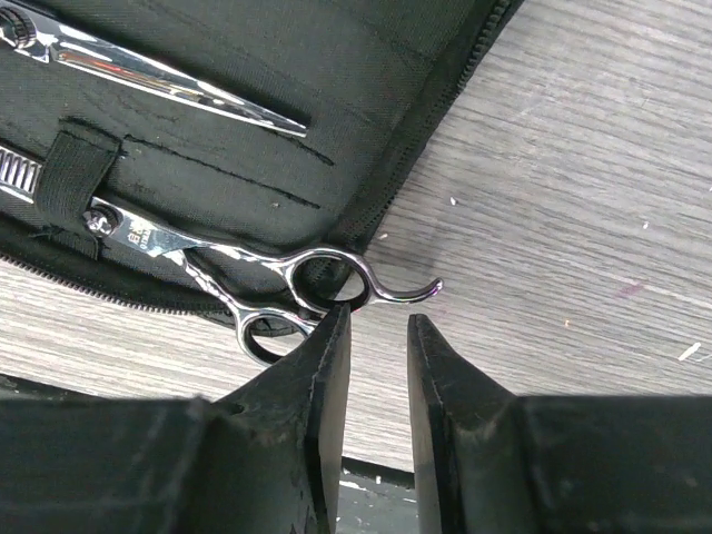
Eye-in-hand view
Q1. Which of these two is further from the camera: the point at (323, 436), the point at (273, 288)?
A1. I'd go with the point at (273, 288).

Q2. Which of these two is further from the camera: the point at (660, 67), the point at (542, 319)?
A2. I'd go with the point at (542, 319).

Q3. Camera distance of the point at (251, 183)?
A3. Roughly 5.4 inches.

